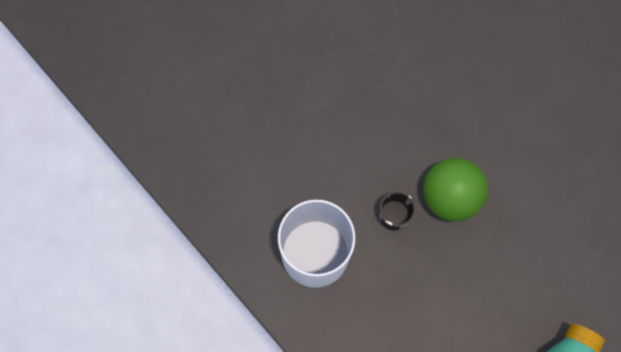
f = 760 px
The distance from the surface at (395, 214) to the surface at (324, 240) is 69 millimeters.
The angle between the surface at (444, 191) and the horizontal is 35 deg.
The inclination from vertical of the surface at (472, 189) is 66 deg.
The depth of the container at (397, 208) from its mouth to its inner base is 27 millimeters.
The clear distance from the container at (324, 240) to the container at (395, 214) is 34 millimeters.
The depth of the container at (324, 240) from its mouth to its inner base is 82 millimeters.
